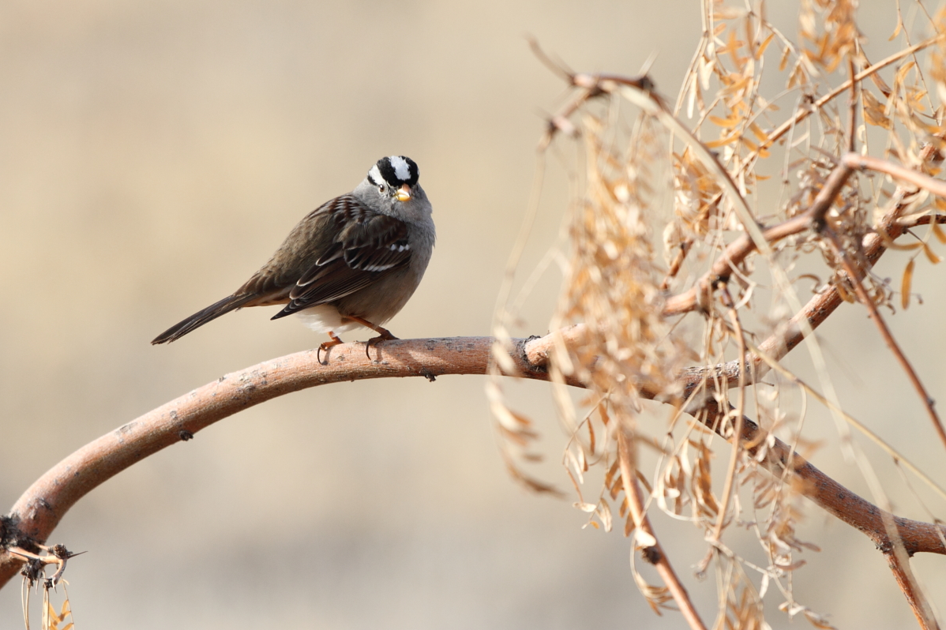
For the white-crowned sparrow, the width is 6.8 centimetres.
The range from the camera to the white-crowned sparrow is 63.0 centimetres.
